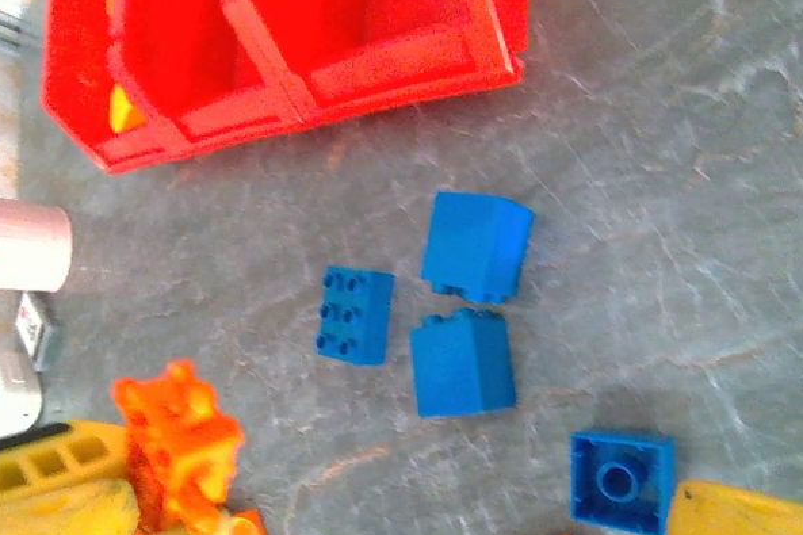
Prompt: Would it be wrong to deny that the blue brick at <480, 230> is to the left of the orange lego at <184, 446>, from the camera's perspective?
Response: No

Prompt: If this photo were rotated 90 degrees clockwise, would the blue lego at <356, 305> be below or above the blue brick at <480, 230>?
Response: Above

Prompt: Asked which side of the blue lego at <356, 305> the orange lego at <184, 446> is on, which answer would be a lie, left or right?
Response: Right

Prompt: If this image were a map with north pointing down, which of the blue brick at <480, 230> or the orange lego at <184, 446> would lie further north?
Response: The orange lego

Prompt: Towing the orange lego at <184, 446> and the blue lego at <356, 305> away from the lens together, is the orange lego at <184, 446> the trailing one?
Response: Yes

